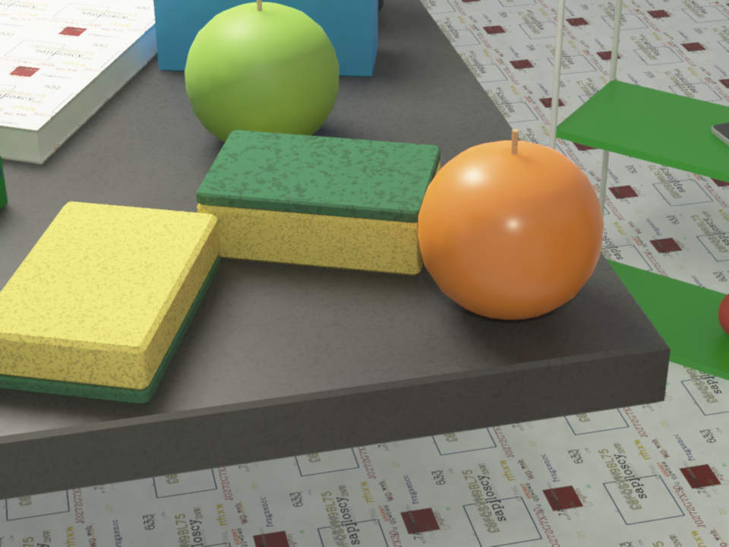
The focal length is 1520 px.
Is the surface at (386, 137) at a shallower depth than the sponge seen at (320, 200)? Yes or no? no
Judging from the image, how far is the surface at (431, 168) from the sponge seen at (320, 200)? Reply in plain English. 5.7 cm
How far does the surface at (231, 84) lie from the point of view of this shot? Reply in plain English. Roughly 72.4 cm.
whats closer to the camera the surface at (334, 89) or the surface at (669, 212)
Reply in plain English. The closer one is the surface at (334, 89).
